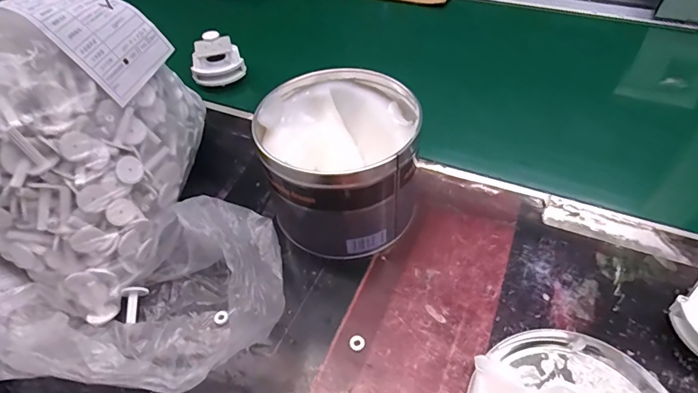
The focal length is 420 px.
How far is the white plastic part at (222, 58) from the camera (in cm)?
53.5
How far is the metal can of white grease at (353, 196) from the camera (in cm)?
35.7
